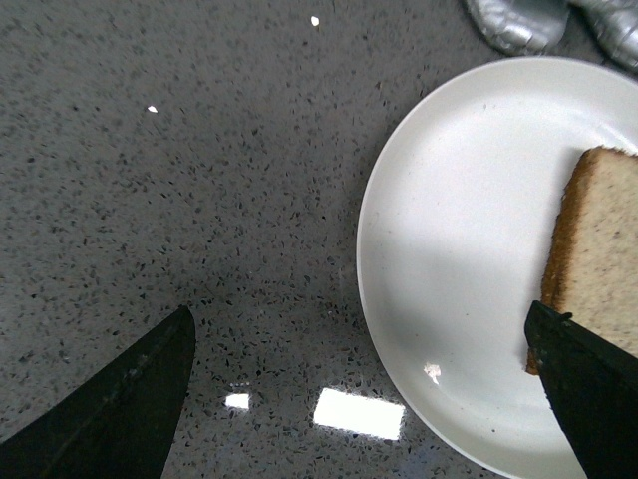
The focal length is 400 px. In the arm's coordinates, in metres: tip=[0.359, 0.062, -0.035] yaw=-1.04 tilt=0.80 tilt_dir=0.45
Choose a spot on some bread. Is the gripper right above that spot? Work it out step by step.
Bread: at (603, 265)
Where the gripper would land: (324, 333)
Offset right in the image ≈ 0.116 m
Offset up in the image ≈ 0.030 m
Image right, in the arm's axes = (cos(yaw), sin(yaw)) = (cos(-1.04), sin(-1.04)) = (0.506, -0.862)
Image up, in the arm's axes = (-sin(yaw), cos(yaw)) = (0.862, 0.506)
Move = offset right · image right + offset up · image up = 0.116 · (0.506, -0.862) + 0.030 · (0.862, 0.506) = (0.085, -0.085) m
New position = tip + move = (0.359, 0.062) + (0.085, -0.085) = (0.444, -0.023) m
Distance to move = √(0.085² + (-0.085)²) = 0.120 m
Lined up (within 0.02 m)? 0.120 ≥ 0.02, so no
